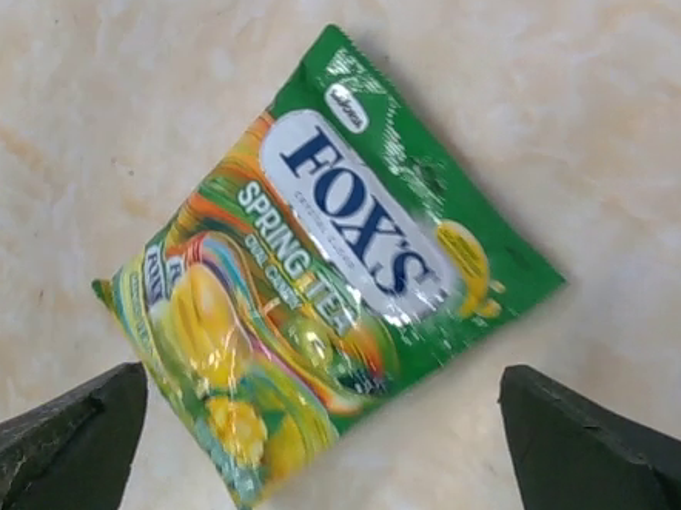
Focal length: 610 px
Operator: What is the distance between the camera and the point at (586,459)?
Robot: about 9.9 cm
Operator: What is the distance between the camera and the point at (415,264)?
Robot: about 22.1 cm
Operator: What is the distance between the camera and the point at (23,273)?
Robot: about 34.4 cm
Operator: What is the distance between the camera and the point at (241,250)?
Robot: about 23.9 cm
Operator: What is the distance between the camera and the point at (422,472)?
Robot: about 24.3 cm
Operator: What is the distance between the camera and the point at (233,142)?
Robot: about 28.7 cm
